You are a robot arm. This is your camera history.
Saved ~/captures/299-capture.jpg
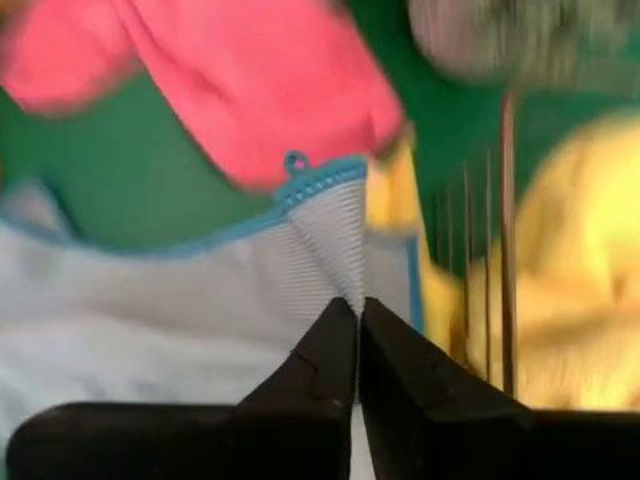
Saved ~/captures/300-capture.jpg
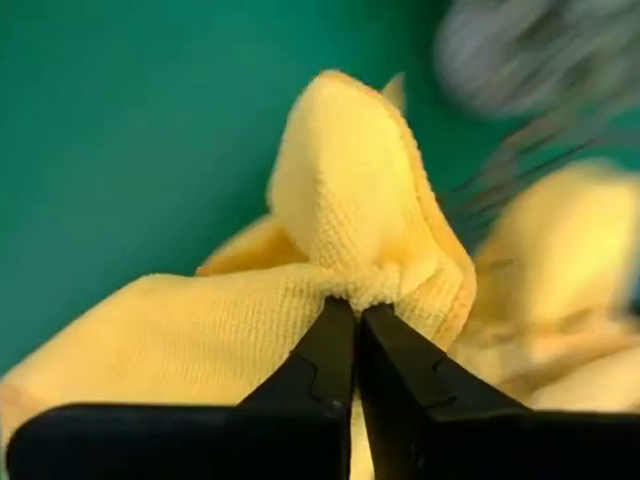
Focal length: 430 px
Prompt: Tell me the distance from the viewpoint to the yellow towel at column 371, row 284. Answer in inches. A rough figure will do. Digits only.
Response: 4

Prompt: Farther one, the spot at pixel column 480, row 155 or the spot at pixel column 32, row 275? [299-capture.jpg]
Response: spot at pixel column 480, row 155

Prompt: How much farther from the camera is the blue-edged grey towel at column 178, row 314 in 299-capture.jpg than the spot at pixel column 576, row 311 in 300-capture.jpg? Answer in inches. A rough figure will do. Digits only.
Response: 2

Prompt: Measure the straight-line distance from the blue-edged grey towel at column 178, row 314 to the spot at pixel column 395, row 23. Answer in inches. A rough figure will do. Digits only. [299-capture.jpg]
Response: 9

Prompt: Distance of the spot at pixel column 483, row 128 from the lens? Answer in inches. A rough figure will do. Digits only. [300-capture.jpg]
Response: 13

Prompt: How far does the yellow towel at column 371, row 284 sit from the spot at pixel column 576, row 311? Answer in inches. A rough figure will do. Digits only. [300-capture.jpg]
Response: 5

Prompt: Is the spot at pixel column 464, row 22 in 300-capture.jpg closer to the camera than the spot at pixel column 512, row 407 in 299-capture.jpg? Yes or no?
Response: no

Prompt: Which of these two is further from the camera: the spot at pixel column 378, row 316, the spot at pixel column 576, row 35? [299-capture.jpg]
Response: spot at pixel column 576, row 35

